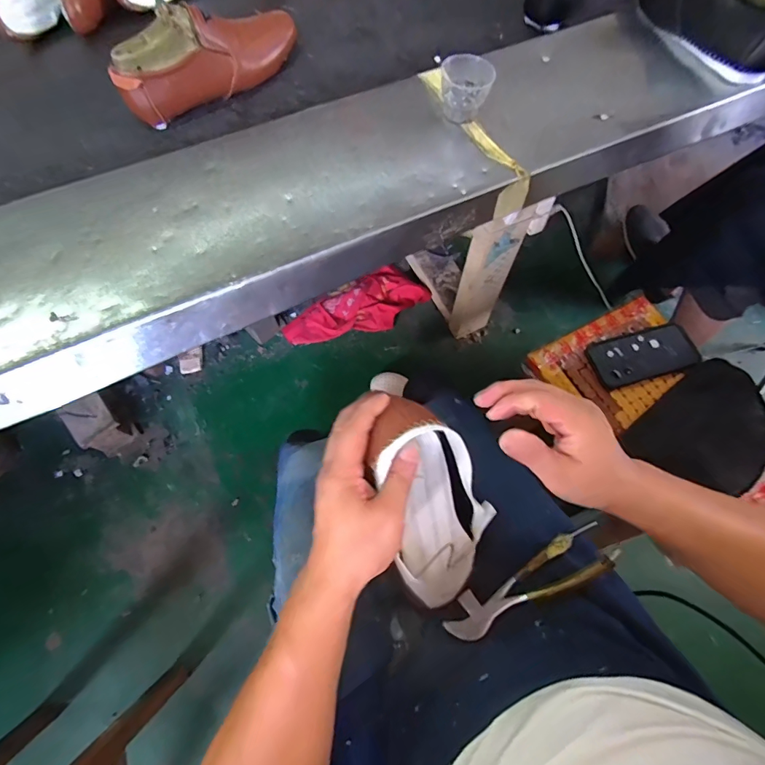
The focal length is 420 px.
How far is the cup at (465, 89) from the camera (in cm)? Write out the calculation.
Edges: (468, 53), (468, 122)
Physical size ≈ 8.6 cm
Size in the image = 122 - 53 = 69 px
Distance from the camera = focal length * physical size / size in the image = 420 * 8.6 / 69 = 52.3 cm
